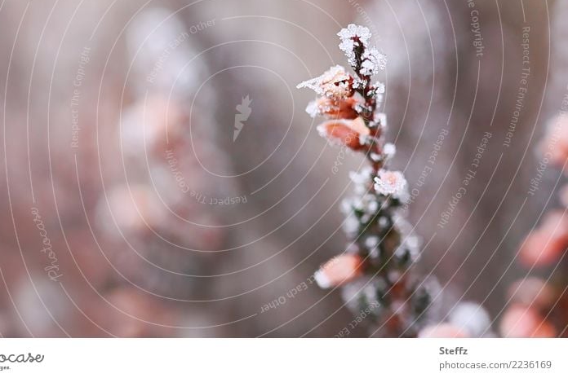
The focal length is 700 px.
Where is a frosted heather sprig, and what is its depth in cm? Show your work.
Pixel: (369, 198)
Edges: (342, 29), (391, 335)
Apparent size = √((391 − 342)² + (335 − 29)²) = 310 px
Real size ≈ 3.0 cm
Depth = focal length × real size / apparent size = 700 × 3.0 / 310 = 6.8 cm
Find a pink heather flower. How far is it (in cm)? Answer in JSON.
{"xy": [334, 107], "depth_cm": 6.7}
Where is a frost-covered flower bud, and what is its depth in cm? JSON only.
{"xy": [345, 133], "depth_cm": 6.7}
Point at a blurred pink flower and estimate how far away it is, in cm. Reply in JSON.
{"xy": [525, 323], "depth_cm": 7.0}
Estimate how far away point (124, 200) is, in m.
0.071
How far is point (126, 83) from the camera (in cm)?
7.1
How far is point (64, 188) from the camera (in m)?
0.071
